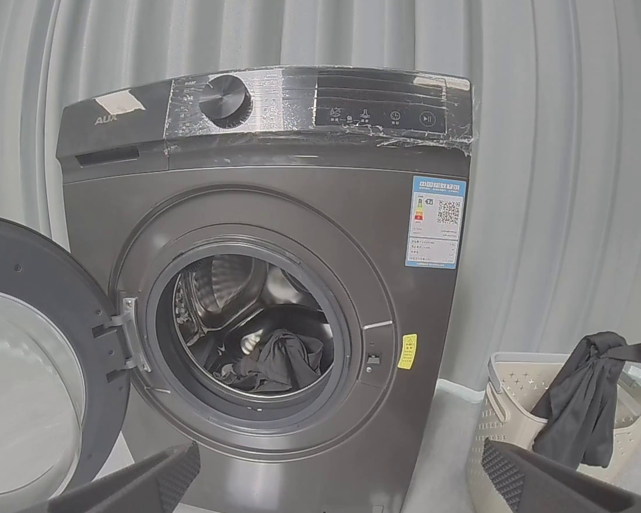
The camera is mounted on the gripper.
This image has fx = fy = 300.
| point (303, 40) behind point (73, 253) (depth) | 0.386 meters. |
| point (299, 116) camera distance | 0.341 meters. |
| dist point (243, 370) to point (73, 253) | 0.411 meters. |
